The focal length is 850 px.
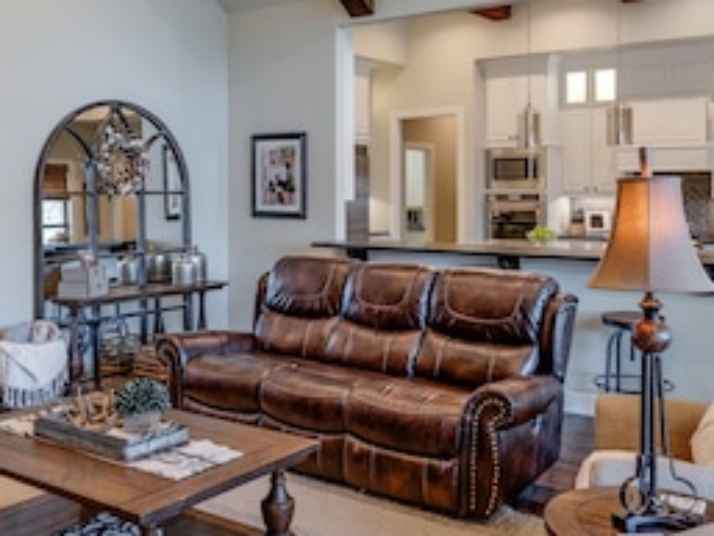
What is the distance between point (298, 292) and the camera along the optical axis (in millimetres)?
4910

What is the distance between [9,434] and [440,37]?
660cm

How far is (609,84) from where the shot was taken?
8.23 meters

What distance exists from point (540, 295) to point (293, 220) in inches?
118

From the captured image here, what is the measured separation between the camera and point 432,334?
173 inches

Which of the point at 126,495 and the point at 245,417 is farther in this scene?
the point at 245,417

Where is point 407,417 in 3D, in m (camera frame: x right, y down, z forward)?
(0.21, 0.63, 3.73)

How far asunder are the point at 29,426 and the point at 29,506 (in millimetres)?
507

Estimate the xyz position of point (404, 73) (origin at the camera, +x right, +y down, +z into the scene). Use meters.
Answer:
(0.51, -2.14, 9.06)

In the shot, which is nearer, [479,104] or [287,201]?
[287,201]

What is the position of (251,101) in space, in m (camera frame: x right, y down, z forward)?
(-0.87, -1.39, 6.88)

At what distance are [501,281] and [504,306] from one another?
0.50ft

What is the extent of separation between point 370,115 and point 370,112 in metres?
0.03

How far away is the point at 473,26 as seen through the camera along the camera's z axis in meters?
8.45

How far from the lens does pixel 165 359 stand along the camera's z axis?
15.1ft

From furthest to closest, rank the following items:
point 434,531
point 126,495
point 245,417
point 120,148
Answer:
1. point 120,148
2. point 245,417
3. point 434,531
4. point 126,495

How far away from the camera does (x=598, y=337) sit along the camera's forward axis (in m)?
5.29

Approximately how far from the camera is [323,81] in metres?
6.49

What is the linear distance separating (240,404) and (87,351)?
207 centimetres

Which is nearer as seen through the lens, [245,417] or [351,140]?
[245,417]

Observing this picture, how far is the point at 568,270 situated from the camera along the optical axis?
5384 mm

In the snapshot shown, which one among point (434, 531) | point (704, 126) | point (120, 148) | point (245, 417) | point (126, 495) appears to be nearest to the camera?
point (126, 495)

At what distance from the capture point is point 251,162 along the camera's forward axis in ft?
22.7
